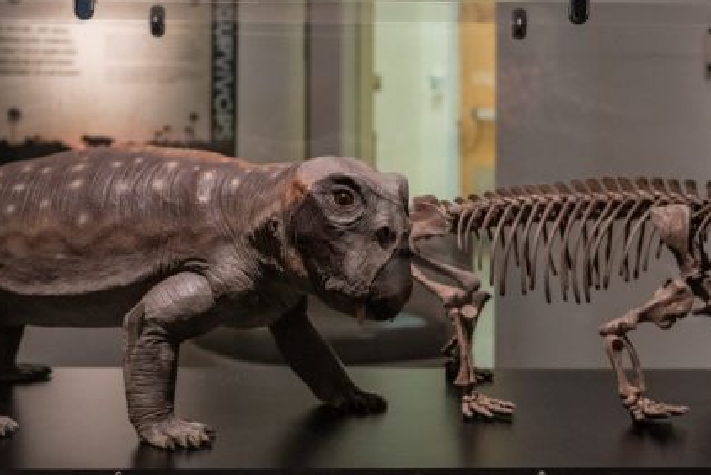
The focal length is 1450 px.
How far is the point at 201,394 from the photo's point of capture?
2.89 metres

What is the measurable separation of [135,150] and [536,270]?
91 cm

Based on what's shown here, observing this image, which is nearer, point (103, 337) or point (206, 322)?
point (206, 322)

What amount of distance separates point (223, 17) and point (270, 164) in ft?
0.95

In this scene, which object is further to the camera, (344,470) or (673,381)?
(673,381)

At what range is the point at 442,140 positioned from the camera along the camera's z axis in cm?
307

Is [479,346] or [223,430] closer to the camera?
[223,430]

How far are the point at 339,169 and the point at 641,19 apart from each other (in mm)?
767

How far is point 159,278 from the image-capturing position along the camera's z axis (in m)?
2.56

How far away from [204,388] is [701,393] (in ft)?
3.29

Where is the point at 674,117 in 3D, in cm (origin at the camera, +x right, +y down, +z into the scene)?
(65, -24, 295)

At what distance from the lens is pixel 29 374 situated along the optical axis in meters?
3.00

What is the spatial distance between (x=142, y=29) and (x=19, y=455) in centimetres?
83

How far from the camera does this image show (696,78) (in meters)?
2.85

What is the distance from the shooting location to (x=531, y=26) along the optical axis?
2.84 m

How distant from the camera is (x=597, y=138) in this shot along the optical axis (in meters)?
2.99

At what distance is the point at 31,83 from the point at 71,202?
332 millimetres

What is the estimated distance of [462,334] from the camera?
278cm

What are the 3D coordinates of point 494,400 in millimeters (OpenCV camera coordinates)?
(263, 309, 2763)

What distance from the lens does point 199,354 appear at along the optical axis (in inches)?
124

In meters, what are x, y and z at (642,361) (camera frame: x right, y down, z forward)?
(0.65, 0.28, 3.31)
